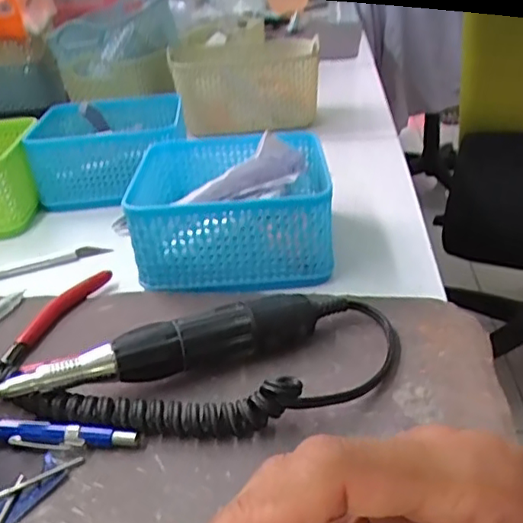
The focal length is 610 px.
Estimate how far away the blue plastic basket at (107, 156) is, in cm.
55.1
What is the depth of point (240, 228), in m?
0.395
